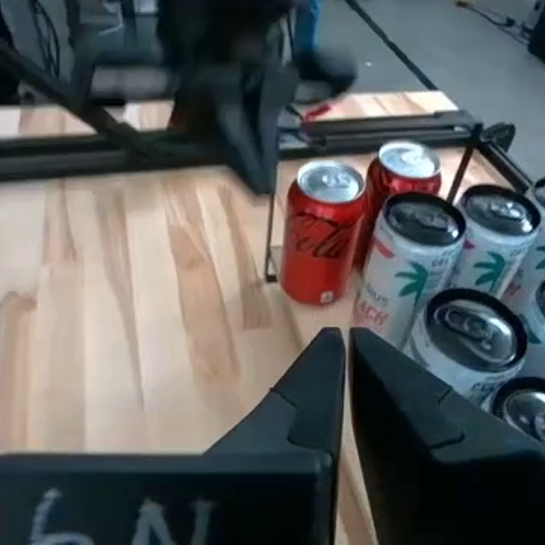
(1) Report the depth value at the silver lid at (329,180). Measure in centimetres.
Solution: 38.9 centimetres.
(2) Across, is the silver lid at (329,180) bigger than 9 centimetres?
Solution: nope
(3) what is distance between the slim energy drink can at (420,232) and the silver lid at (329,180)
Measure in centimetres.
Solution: Close to 10.8 centimetres.
